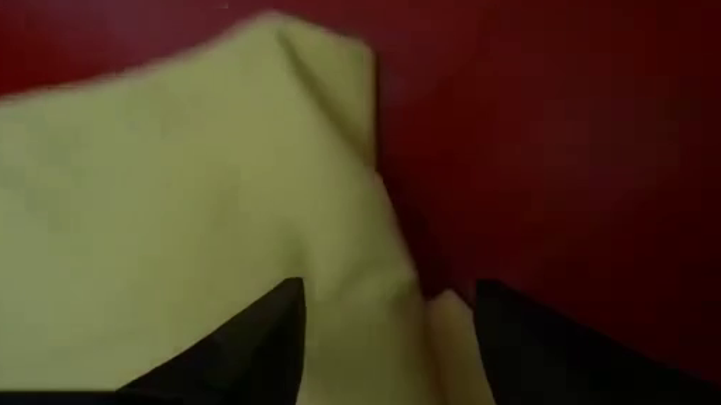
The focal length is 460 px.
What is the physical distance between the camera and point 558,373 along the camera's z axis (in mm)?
71

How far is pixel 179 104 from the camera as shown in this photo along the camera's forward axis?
173 millimetres

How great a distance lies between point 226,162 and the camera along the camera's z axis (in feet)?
0.551

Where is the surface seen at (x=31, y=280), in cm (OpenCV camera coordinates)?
(-13.5, 3.2, 17.9)

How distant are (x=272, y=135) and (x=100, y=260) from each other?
0.283ft

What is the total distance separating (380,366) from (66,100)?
0.525 feet

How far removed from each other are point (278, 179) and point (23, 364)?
0.435ft

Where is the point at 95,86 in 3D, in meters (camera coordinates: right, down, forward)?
(-0.107, -0.047, 0.180)

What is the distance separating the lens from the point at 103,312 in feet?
0.567

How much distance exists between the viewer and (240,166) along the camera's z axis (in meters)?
0.166

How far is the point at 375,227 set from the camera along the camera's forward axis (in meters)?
0.153

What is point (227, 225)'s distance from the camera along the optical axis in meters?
0.166

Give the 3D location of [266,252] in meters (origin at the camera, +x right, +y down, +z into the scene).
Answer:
(-0.034, 0.018, 0.161)

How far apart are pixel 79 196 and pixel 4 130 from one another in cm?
4.5

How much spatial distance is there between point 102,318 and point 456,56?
16.6 cm

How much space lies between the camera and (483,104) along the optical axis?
0.158 m

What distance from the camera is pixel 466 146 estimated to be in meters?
0.159

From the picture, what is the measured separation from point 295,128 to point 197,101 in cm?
4.2
